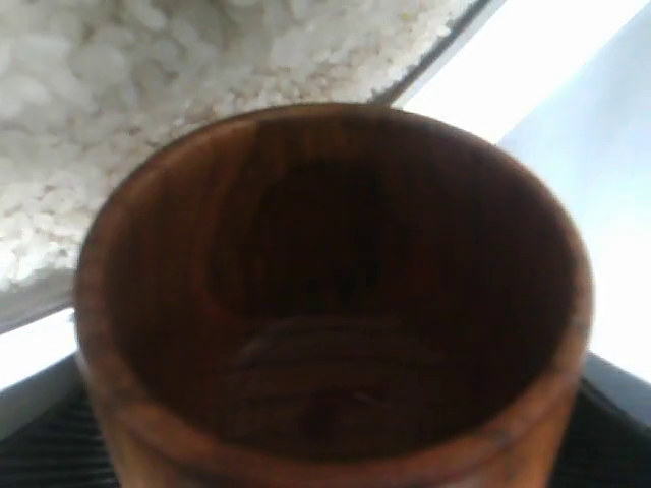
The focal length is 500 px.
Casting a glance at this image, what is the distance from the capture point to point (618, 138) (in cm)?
42.8

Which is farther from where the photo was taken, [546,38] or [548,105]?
[548,105]

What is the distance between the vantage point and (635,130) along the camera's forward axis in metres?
0.42

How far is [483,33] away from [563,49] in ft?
0.34

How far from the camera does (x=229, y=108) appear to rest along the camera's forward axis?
145 millimetres

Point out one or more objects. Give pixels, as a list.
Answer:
- wooden cup (336,305)

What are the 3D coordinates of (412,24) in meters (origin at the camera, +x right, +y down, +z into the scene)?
(0.029, -0.066, 0.167)

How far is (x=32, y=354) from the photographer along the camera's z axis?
7.69 inches

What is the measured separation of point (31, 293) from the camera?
16.1cm

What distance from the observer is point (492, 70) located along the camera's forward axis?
0.24 m

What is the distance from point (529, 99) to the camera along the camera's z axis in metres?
0.32

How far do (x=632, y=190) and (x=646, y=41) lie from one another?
123 millimetres

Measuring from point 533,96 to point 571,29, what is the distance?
0.06 metres

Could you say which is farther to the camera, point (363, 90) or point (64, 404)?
point (363, 90)

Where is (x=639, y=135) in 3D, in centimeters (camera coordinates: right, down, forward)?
(26.0, -7.3, 41.9)

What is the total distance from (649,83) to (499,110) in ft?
0.66

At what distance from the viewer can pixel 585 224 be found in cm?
44.7

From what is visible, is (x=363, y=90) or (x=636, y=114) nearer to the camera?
(x=363, y=90)
